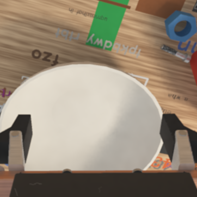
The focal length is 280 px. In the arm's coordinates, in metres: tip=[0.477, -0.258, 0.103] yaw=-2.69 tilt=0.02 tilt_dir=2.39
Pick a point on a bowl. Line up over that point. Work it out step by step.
Bowl: pixel (86, 118)
Spot straight below the gripper: (91, 65)
Offset right in the image ≈ -0.003 m
Offset up in the image ≈ -0.085 m
Image right, in the arm's axes = (cos(yaw), sin(yaw)) = (cos(-2.69), sin(-2.69)) = (-0.900, -0.436)
Image up, in the arm's axes = (-sin(yaw), cos(yaw)) = (0.436, -0.900)
Move = offset right × image right + offset up × image up = -0.003 × (-0.900, -0.436) + (-0.085) × (0.436, -0.900) = (-0.034, 0.078) m
Goal = tip + move = (0.477, -0.258) + (-0.034, 0.078) = (0.443, -0.180) m
Length of the move = √((-0.034)² + 0.078²) = 0.085 m
Lined up already (within 0.02 m)? 0.085 ≥ 0.02, so no
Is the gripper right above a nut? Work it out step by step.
Nut: pixel (185, 31)
Spot straight below the gripper: (91, 65)
Offset right in the image ≈ 0.094 m
Offset up in the image ≈ 0.023 m
Image right, in the arm's axes = (cos(yaw), sin(yaw)) = (cos(-2.69), sin(-2.69)) = (-0.900, -0.436)
Image up, in the arm's axes = (-sin(yaw), cos(yaw)) = (0.436, -0.900)
Move = offset right × image right + offset up × image up = 0.094 × (-0.900, -0.436) + 0.023 × (0.436, -0.900) = (-0.075, -0.062) m
Goal = tip + move = (0.477, -0.258) + (-0.075, -0.062) = (0.402, -0.320) m
Length of the move = √((-0.075)² + (-0.062)²) = 0.097 m
Lined up (within 0.02 m)? 0.097 ≥ 0.02, so no
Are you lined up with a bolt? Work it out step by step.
Bolt: pixel (176, 53)
Spot straight below the gripper: (91, 65)
Offset right in the image ≈ 0.088 m
Offset up in the image ≈ 0.001 m
Image right, in the arm's axes = (cos(yaw), sin(yaw)) = (cos(-2.69), sin(-2.69)) = (-0.900, -0.436)
Image up, in the arm's axes = (-sin(yaw), cos(yaw)) = (0.436, -0.900)
Move = offset right × image right + offset up × image up = 0.088 × (-0.900, -0.436) + 0.001 × (0.436, -0.900) = (-0.079, -0.039) m
Goal = tip + move = (0.477, -0.258) + (-0.079, -0.039) = (0.398, -0.297) m
Length of the move = √((-0.079)² + (-0.039)²) = 0.088 m
Lined up (within 0.02 m)? 0.088 ≥ 0.02, so no
